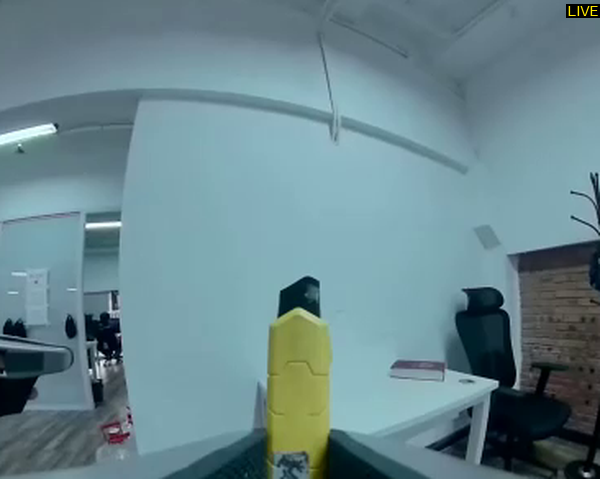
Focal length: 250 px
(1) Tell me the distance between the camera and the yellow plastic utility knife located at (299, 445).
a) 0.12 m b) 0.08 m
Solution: b
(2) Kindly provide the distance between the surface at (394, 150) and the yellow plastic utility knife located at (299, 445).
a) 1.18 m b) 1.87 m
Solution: b
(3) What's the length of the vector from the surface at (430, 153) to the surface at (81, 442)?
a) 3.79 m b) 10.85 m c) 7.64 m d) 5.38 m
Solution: a
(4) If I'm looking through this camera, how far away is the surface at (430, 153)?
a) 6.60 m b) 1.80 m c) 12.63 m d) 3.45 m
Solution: b
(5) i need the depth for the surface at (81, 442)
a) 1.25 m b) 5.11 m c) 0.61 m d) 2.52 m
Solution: a
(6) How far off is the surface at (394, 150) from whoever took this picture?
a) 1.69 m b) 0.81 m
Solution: a
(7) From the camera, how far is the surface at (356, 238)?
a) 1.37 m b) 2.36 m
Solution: a
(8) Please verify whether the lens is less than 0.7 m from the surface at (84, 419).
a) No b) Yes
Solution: a
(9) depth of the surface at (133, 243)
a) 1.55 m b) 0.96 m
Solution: b
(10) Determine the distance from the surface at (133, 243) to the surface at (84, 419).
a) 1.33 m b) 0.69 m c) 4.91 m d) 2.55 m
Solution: d
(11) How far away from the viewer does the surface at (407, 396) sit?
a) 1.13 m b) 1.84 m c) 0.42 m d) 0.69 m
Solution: d
